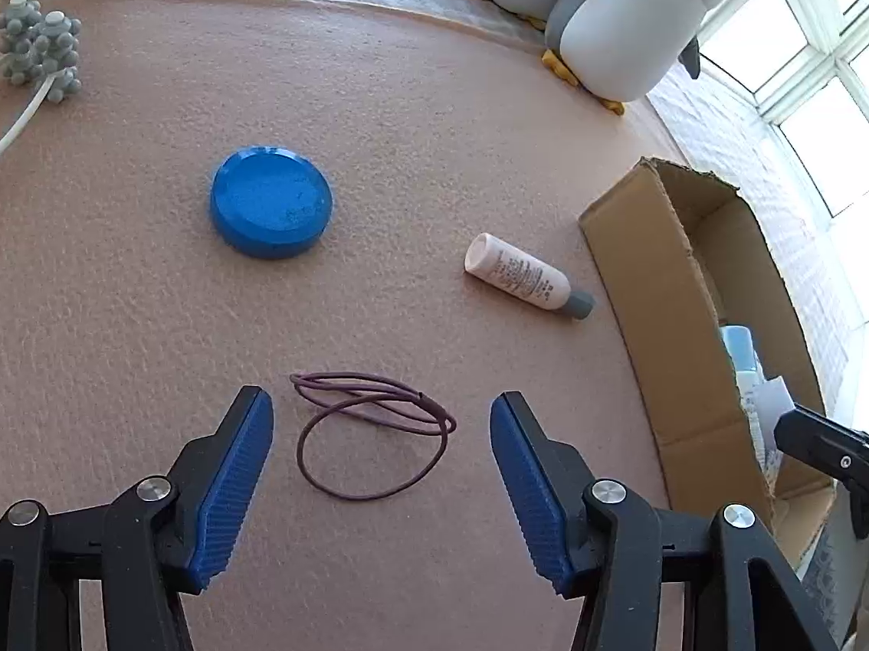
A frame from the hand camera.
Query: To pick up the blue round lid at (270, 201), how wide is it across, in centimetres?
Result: 5.0 cm
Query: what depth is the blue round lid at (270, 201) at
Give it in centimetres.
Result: 18.1 cm
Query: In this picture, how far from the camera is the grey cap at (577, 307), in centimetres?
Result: 22.7 cm
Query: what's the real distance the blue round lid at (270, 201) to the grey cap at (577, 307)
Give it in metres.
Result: 0.158 m
